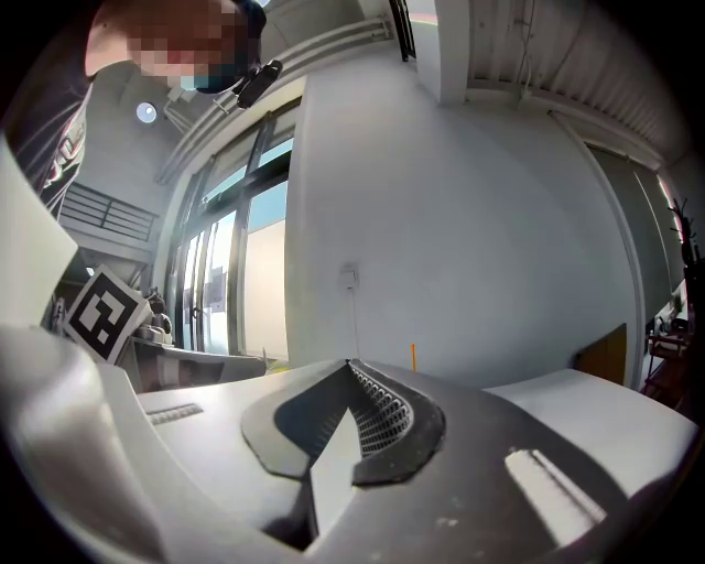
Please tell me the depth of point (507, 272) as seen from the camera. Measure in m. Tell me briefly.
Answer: Around 0.559 m.
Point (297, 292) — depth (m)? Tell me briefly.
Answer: Roughly 0.855 m.
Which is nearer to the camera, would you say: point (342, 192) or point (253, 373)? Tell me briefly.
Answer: point (253, 373)
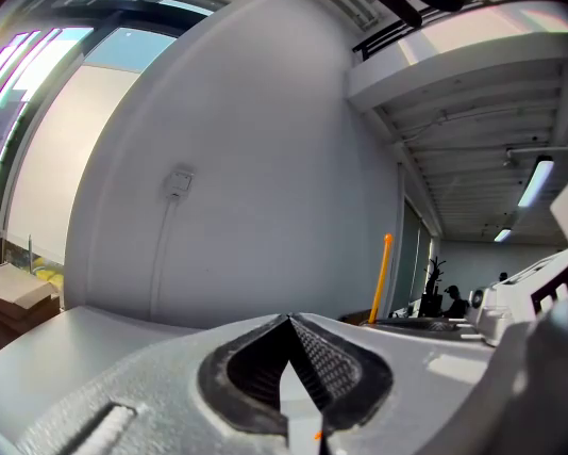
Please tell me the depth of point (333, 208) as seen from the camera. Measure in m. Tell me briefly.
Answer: Around 0.953 m.
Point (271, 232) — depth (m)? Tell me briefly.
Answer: Roughly 0.732 m.
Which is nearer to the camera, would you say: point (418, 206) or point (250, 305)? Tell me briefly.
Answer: point (250, 305)
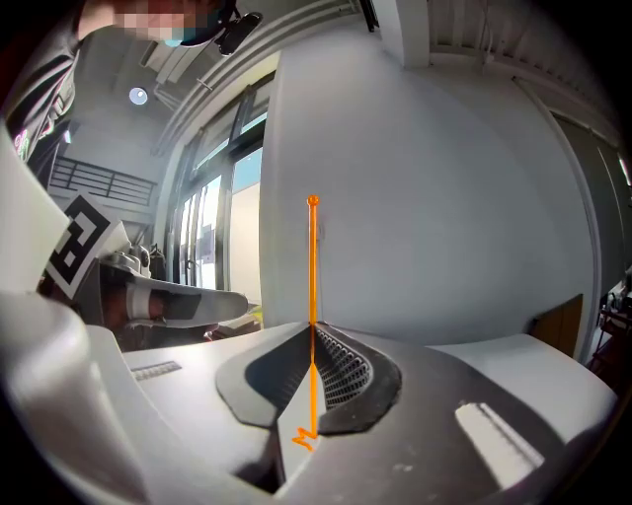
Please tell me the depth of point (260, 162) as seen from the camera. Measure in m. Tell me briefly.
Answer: Around 1.451 m.
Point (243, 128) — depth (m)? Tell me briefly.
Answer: Roughly 1.754 m.
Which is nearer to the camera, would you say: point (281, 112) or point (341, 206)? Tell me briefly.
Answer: point (341, 206)
